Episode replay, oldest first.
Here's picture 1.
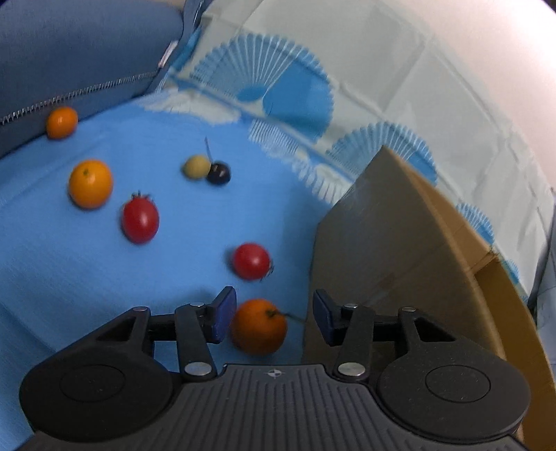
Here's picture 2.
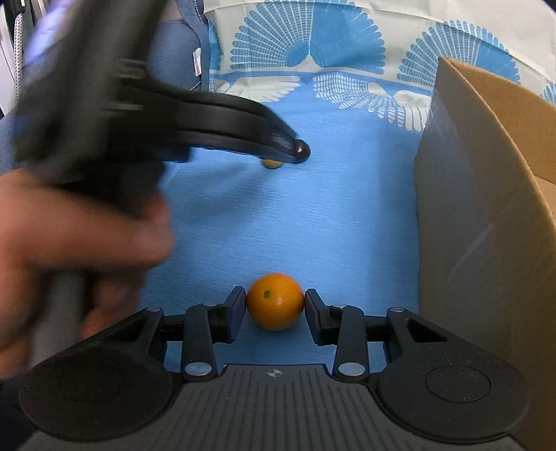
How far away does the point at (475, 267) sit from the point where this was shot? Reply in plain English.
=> It's about 11 cm away.
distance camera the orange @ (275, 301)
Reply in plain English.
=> Looks like 13 cm.
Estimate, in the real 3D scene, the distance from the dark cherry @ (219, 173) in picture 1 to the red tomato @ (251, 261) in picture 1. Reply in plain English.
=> Somewhere around 12 cm.
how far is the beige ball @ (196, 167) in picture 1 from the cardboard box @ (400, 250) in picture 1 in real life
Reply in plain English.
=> Just about 21 cm.
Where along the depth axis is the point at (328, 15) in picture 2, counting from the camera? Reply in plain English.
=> Roughly 33 cm.
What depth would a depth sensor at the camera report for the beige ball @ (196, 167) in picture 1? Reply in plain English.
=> 26 cm from the camera.
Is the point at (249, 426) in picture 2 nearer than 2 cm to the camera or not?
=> no
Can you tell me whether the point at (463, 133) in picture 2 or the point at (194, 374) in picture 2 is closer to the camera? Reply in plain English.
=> Closer: the point at (194, 374) in picture 2
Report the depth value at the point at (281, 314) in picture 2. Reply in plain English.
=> I'd say 13 cm.
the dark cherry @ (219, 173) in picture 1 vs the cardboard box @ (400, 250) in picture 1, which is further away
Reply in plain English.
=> The dark cherry sits farther back.
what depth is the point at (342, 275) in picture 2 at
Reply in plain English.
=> Estimated at 20 cm.
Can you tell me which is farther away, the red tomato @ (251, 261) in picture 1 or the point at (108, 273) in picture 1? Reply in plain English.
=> The red tomato @ (251, 261) in picture 1 is more distant.
